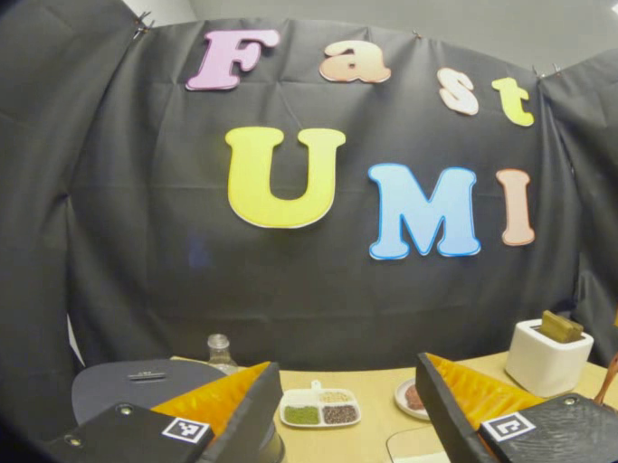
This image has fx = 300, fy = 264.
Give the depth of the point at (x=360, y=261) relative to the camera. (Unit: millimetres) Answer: Roughly 815mm from the viewpoint.
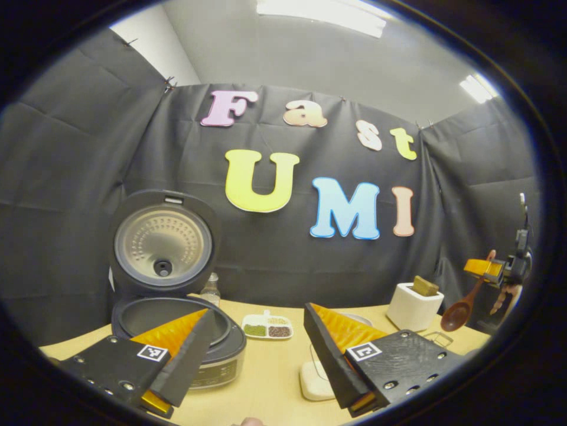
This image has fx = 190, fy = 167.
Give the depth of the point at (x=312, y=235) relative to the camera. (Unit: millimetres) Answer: Roughly 854mm from the viewpoint.
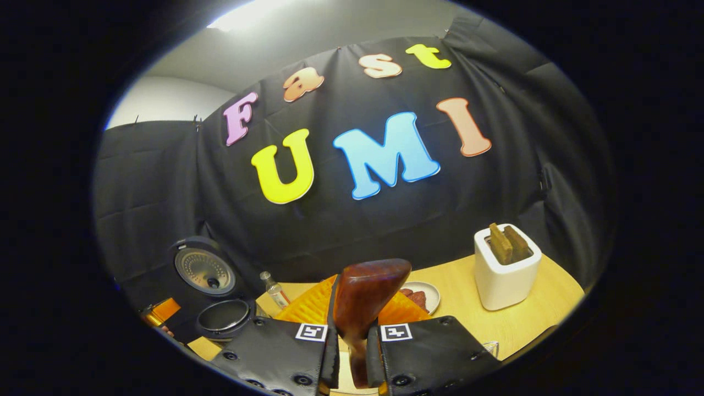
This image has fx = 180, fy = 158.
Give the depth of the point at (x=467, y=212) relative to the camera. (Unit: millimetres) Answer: Roughly 605mm from the viewpoint.
